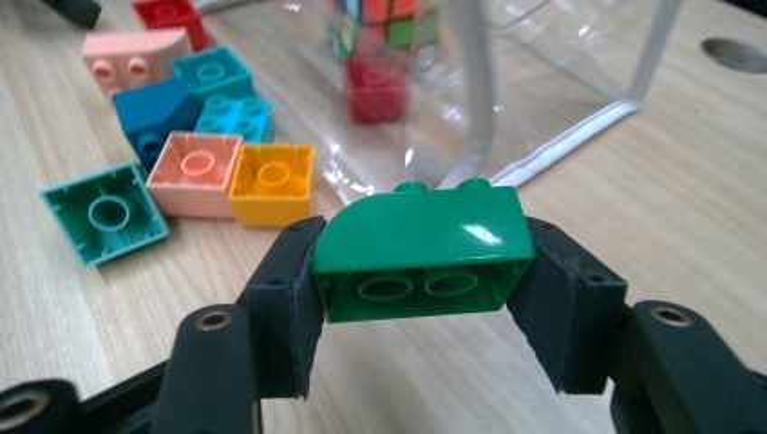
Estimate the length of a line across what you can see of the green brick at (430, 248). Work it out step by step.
Actual size ≈ 4.3 cm
Edges: (313, 257), (533, 241)
Size in the image = √((533 − 313)² + (257 − 241)²) = 221 px
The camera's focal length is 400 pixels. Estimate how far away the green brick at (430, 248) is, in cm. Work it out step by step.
Depth = focal length × actual size / size in the image = 400 × 4.3 / 221 = 7.8 cm
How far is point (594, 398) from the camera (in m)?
0.14
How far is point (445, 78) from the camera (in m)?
0.25
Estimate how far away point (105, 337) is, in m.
0.14
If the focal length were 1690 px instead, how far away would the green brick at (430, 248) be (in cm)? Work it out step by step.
Depth = focal length × actual size / size in the image = 1690 × 4.3 / 221 = 32.9 cm
